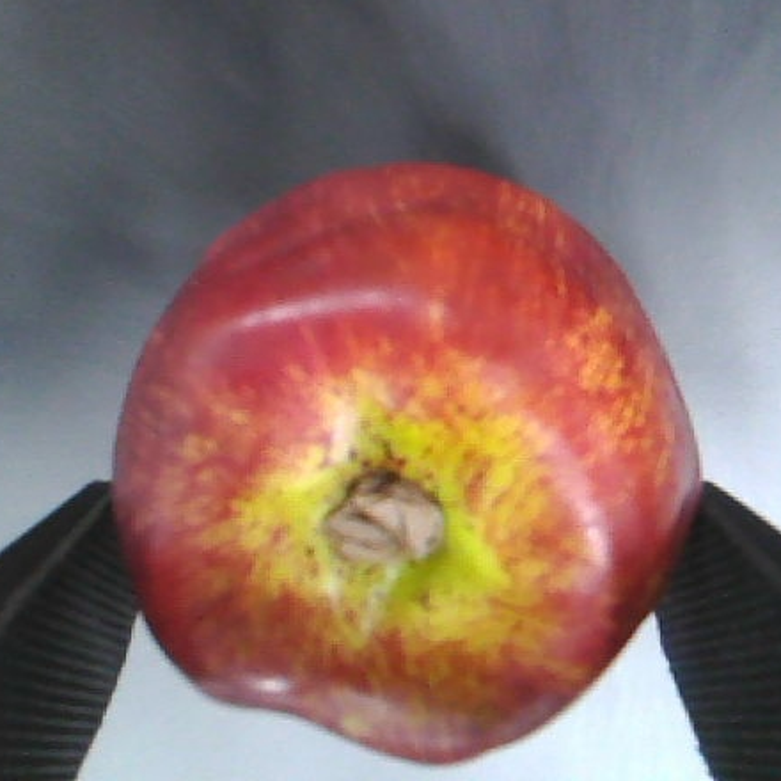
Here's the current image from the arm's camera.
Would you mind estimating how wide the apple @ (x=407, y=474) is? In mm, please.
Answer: 68 mm.
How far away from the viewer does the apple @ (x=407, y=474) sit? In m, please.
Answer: 0.098 m.
